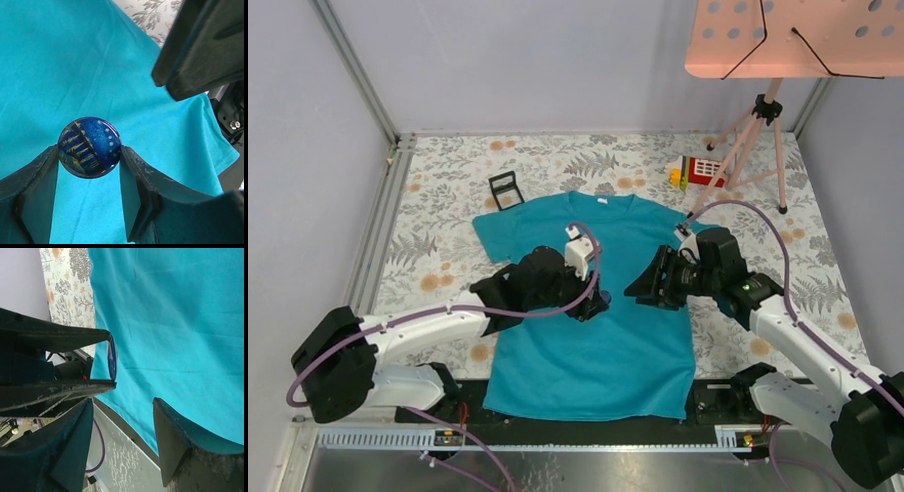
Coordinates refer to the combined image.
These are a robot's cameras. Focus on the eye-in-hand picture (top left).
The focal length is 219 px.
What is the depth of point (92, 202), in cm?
25.6
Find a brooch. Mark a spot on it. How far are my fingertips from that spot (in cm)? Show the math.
Where the fingertips would meet: at (91, 151), depth ~ 14.9 cm
Brooch: at (89, 147), depth ~ 14.2 cm
Ahead = object depth - fingertip depth = 14.2 - 14.9 = -0.7 cm
Right of the fingertips ~ -0.1 cm
Down from the fingertips ~ -0.4 cm
Distance = sqrt(ahead**2 + right**2 + down**2) = sqrt((-0.7)**2 + (-0.1)**2 + (-0.4)**2) = 0.8 cm
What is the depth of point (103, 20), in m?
0.287
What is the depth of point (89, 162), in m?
0.144
